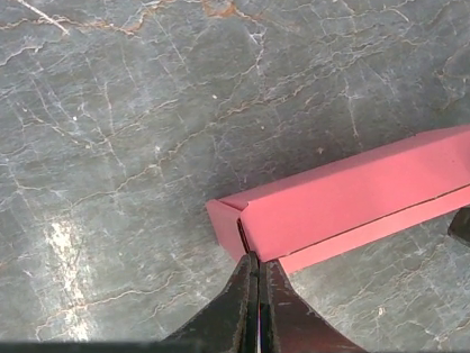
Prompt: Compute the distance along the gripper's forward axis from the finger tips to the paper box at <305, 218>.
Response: 1.2 centimetres

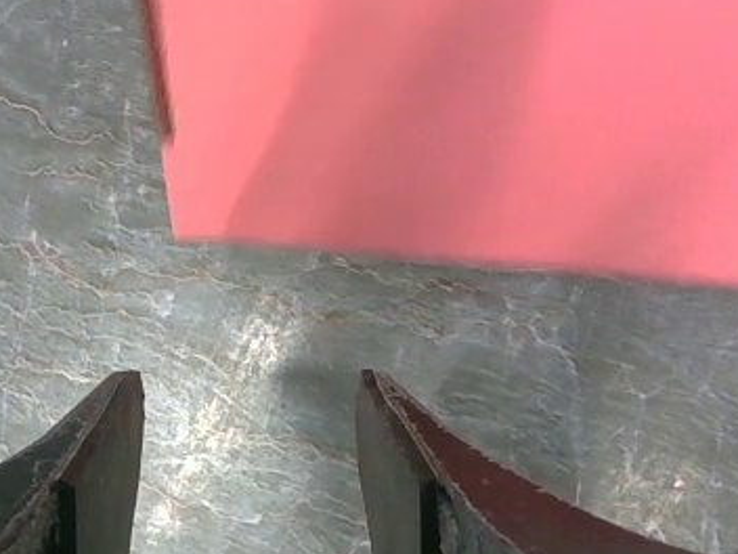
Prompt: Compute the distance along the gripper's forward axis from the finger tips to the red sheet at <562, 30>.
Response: 3.4 centimetres

